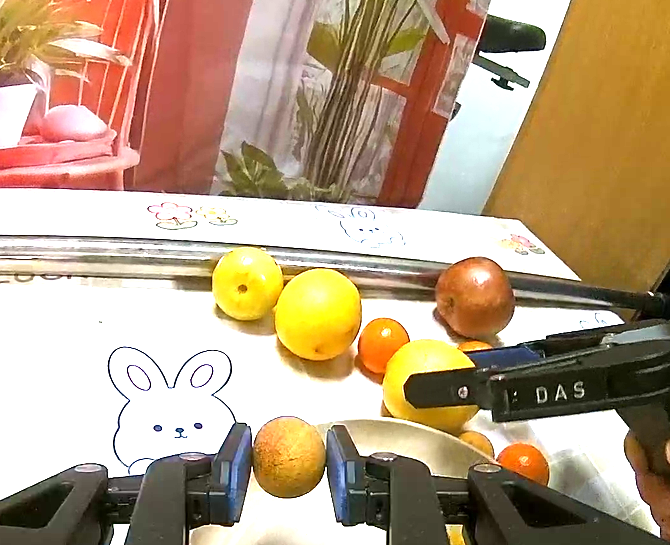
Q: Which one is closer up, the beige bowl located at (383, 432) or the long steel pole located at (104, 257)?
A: beige bowl
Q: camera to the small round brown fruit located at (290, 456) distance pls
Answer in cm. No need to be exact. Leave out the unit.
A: 13
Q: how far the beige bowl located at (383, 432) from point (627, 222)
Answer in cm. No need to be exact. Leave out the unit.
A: 58
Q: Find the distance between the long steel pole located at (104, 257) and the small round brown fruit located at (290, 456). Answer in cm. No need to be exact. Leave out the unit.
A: 23
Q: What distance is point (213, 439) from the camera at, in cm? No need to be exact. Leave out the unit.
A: 23
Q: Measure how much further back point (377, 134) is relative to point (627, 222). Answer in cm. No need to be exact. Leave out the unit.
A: 12
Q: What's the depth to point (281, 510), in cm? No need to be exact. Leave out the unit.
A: 20
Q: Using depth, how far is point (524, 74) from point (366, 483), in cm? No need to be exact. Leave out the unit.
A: 109
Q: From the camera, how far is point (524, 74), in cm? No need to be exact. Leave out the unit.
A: 97
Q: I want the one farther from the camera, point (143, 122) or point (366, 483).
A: point (143, 122)
